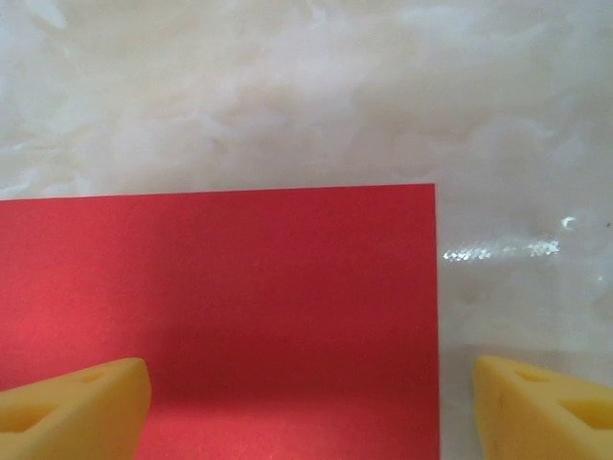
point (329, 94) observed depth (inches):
4
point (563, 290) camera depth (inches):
3
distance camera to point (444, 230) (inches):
4
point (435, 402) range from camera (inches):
4
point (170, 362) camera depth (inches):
4
